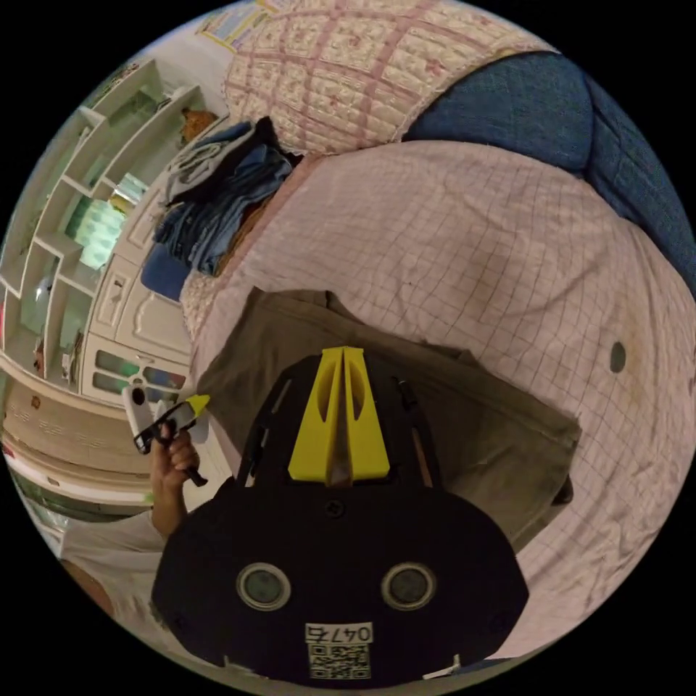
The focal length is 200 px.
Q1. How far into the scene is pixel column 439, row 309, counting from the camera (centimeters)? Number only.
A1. 17.5

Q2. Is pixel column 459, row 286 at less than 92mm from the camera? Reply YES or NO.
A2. NO

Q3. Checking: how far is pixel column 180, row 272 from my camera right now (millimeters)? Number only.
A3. 590

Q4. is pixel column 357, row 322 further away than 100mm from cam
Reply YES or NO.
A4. YES

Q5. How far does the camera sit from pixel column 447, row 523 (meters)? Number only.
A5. 0.039

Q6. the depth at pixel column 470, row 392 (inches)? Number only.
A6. 5.5

